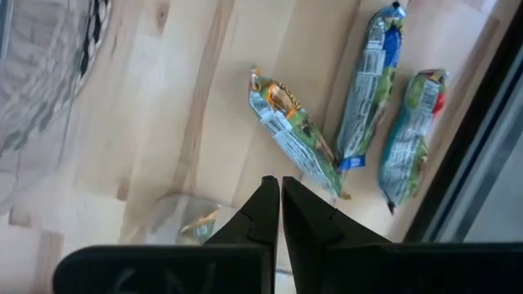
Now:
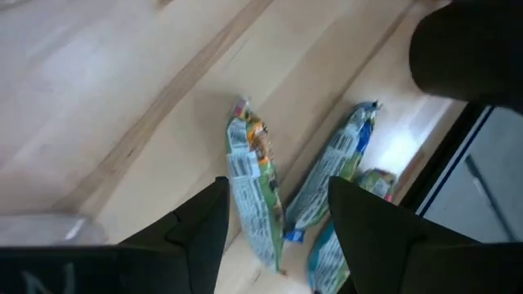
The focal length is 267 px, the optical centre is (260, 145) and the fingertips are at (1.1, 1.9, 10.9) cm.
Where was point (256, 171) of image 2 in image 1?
[288, 124]
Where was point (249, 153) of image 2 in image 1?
[275, 113]
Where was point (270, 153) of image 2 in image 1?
[296, 105]
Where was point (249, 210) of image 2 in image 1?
[299, 156]
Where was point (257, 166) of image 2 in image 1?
[286, 120]
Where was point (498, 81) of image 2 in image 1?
out of view
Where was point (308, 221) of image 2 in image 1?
[355, 149]
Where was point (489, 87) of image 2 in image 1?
out of view
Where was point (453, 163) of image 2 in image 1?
out of view
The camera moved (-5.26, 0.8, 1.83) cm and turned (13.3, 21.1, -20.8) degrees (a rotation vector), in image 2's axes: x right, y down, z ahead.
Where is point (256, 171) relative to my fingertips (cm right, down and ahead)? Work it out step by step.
Match in image 1: (288, 124)
Lens distortion: small
With the camera's turn undone = (288, 124) rotated by (-13.3, -21.1, 20.8) degrees = (184, 179)
Shift in x = 184 − 256 = -72 px
Pixels from centre = 184 − 260 = -76 px
Depth = (focal length × move right − pixels from centre × move ahead) ÷ shift = (267 × (-5.26) − (-76) × 1.83) ÷ (-72) = (-1404.42 − (-139.08)) ÷ (-72) = -1265.34 ÷ (-72) = 17.6 cm
Right of the camera = (x − centre x) × depth ÷ focal length = (256 − 260) × 17.6 ÷ 267 = -0.3 cm
Down from the camera = (y − centre y) × depth ÷ focal length = (171 − 145) × 17.6 ÷ 267 = 1.7 cm
Offset = (right, down, depth) − fingertips = (-0.3, 1.7, 17.6) − (1.1, 1.9, 10.9) = (-1.4, -0.2, 6.7) cm
Between the fingers? no
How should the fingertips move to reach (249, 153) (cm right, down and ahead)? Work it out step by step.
Match in image 1: (275, 113)
Lens distortion: small
With the camera's turn undone = (275, 113) rotated by (-13.3, -21.1, 20.8) degrees = (175, 164)
Shift in x = 175 − 249 = -74 px
Pixels from centre = 175 − 260 = -85 px
Depth = (focal length × move right − pixels from centre × move ahead) ÷ shift = (267 × (-5.26) − (-85) × 1.83) ÷ (-74) = (-1404.42 − (-155.55)) ÷ (-74) = -1248.87 ÷ (-74) = 16.9 cm
Right of the camera = (x − centre x) × depth ÷ focal length = (249 − 260) × 16.9 ÷ 267 = -0.7 cm
Down from the camera = (y − centre y) × depth ÷ focal length = (153 − 145) × 16.9 ÷ 267 = 0.5 cm
Offset = (right, down, depth) − fingertips = (-0.7, 0.5, 16.9) − (1.1, 1.9, 10.9) = (-1.8, -1.4, 6.0) cm
Between the fingers? no
